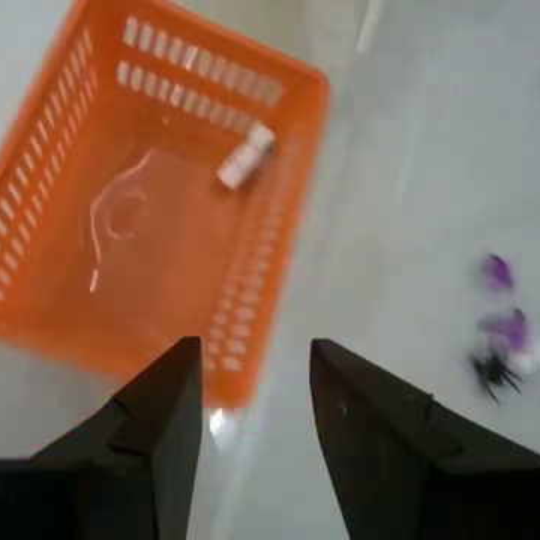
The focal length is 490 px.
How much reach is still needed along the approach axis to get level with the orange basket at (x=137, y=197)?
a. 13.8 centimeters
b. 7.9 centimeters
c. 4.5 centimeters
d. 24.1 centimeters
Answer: a
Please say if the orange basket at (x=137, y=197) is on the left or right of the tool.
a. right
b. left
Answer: b
